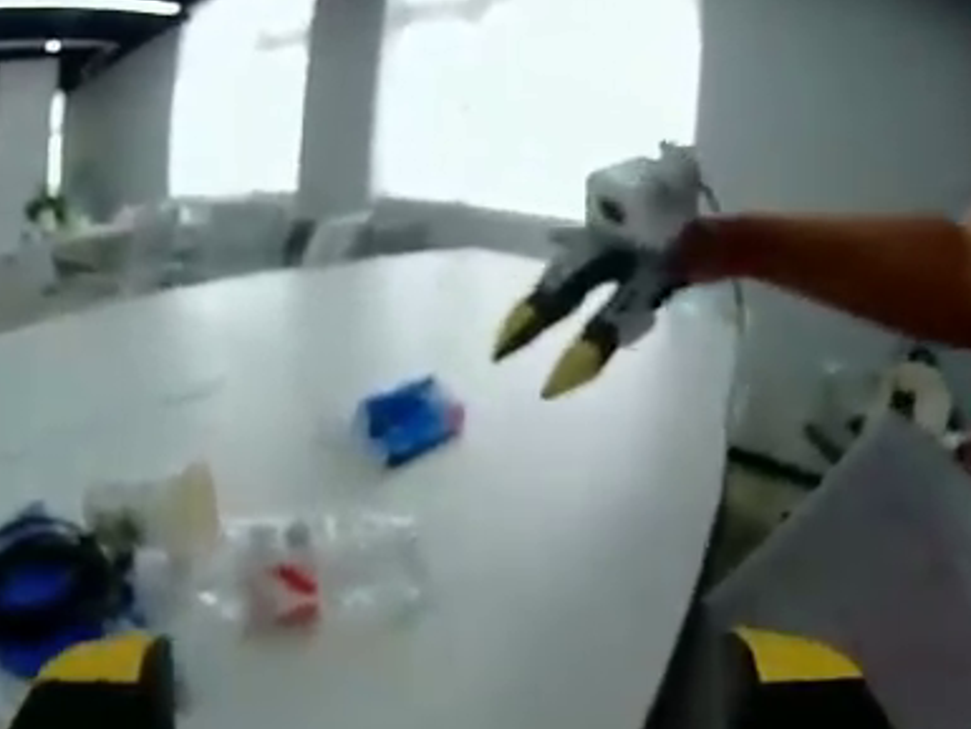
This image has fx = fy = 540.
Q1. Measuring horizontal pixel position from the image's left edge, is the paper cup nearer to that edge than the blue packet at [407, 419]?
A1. yes

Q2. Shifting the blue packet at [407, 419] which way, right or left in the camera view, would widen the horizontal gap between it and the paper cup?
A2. right

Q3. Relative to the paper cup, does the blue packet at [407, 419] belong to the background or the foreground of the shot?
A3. the background

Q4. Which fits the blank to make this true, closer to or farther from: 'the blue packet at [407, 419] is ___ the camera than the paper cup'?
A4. farther from

